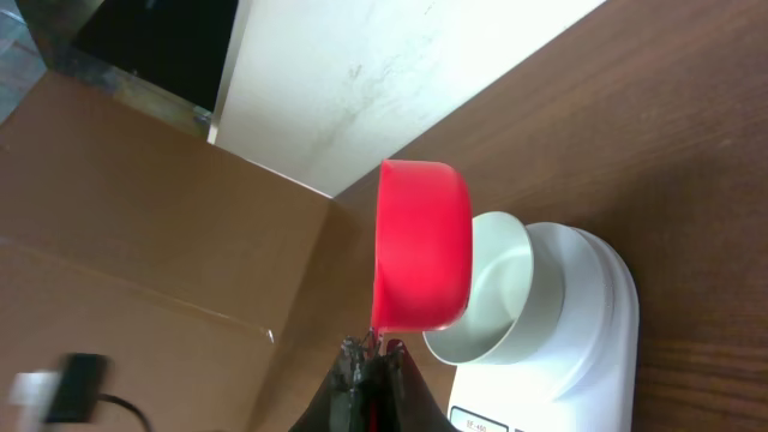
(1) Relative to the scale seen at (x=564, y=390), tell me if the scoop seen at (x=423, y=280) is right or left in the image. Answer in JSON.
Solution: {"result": "left"}
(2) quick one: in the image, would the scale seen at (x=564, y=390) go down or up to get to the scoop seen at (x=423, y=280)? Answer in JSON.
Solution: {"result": "up"}
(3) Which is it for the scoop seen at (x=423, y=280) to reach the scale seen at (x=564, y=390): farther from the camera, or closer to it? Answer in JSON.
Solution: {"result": "farther"}
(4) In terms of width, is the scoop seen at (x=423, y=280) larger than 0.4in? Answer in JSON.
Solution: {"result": true}
